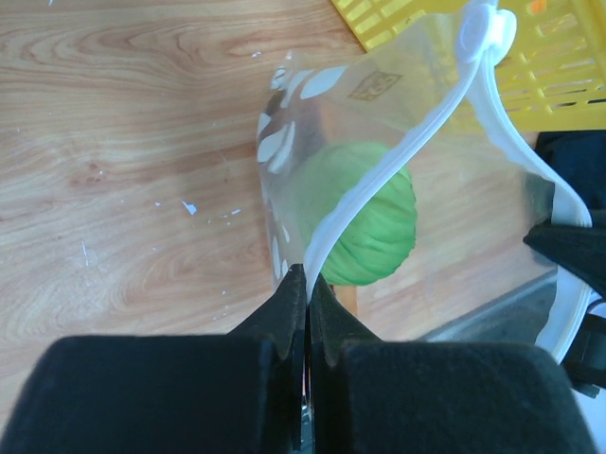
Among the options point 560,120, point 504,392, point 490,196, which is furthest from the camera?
point 490,196

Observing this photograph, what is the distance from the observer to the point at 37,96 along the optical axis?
28.6cm

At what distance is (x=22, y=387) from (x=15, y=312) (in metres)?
0.062

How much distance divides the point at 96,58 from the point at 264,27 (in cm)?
15.2

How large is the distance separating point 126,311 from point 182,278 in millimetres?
54

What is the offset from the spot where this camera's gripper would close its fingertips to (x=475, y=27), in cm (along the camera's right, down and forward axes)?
(4.9, -7.7, -4.4)

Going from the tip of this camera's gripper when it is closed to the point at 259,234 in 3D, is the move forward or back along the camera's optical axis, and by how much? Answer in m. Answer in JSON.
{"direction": "forward", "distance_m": 0.216}

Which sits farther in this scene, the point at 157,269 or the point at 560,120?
the point at 157,269

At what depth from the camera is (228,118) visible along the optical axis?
1.134 ft

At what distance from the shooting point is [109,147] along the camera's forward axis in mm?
308

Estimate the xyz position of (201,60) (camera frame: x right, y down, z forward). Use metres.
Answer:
(-0.097, -0.154, 0.332)

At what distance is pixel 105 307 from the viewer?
31.6 cm

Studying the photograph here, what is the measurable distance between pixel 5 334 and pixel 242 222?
0.688 feet

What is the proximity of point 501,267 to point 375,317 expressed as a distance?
211 millimetres

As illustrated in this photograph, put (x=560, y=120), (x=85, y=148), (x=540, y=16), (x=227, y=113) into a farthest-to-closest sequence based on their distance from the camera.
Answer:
(x=227, y=113), (x=85, y=148), (x=560, y=120), (x=540, y=16)

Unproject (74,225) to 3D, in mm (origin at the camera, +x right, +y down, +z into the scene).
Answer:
(-193, -4, 302)

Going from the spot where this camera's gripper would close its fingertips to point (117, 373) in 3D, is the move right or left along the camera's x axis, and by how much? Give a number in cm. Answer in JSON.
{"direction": "left", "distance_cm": 1.6}

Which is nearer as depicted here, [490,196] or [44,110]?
[44,110]

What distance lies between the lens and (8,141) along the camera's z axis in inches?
11.05

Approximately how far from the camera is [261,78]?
355 mm

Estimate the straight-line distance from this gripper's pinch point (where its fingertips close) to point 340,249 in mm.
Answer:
61

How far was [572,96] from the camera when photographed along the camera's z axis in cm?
25.2

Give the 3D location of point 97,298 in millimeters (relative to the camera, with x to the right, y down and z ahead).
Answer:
(-180, 58, 312)

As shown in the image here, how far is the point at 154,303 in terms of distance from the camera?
13.04 inches

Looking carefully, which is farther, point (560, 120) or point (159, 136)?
point (159, 136)

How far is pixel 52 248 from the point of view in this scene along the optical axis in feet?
0.974

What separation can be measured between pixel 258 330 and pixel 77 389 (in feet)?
0.176
